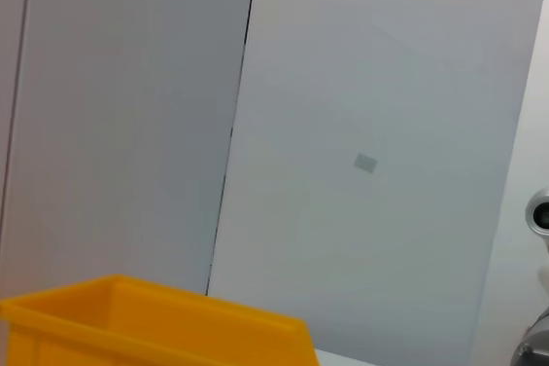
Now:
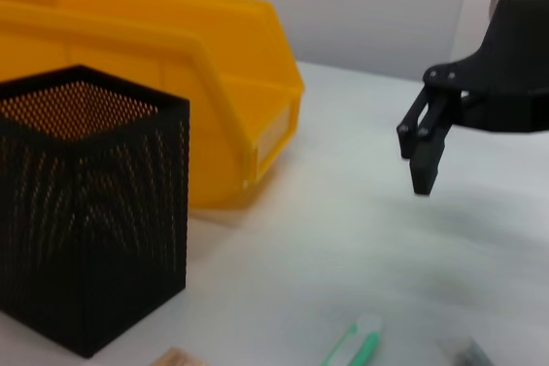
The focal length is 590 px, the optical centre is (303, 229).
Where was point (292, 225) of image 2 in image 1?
out of view
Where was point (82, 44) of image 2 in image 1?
[129, 364]
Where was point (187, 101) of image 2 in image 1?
out of view
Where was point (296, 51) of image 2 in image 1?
[322, 337]
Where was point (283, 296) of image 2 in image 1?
out of view
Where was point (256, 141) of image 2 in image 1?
out of view
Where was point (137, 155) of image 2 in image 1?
out of view
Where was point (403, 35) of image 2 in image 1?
[425, 331]
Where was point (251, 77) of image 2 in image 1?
out of view
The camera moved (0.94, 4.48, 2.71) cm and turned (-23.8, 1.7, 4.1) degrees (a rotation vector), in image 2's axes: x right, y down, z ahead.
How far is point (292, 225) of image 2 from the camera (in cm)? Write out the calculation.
Match in image 1: out of view, so can't triangulate
Depth ~ 40.7 cm
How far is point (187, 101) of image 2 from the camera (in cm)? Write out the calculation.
Match in image 1: out of view, so can't triangulate
Depth ~ 27.4 cm
